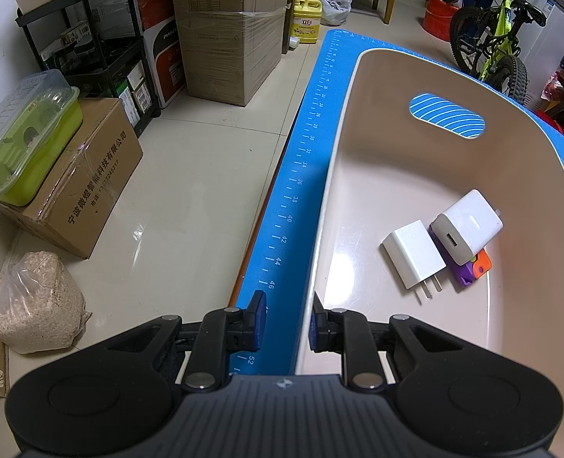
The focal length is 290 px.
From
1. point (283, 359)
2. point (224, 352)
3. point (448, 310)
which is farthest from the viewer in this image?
point (448, 310)

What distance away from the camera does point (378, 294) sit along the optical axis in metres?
0.216

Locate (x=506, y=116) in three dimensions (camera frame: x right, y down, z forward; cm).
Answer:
(21.0, -10.6, 19.0)

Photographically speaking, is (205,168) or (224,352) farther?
(205,168)

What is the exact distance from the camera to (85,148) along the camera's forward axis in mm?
558

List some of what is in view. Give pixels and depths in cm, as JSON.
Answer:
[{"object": "bicycle", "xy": [495, 45], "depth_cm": 62.0}, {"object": "beige bin", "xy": [361, 140], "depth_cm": 26.2}]

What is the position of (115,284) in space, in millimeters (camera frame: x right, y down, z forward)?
(-442, 146, 656)

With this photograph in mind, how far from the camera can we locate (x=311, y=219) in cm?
24.2

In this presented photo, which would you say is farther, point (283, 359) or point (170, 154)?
point (170, 154)

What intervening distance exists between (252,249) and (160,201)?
0.638 meters

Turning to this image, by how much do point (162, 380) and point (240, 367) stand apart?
14.3cm

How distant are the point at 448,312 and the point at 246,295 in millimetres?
174

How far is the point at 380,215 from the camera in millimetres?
250

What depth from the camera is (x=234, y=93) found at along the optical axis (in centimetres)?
90.9

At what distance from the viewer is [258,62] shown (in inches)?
34.84

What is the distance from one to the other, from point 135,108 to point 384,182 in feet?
2.807

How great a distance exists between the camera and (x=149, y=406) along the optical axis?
4.5 centimetres

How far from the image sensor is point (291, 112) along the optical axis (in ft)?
3.127
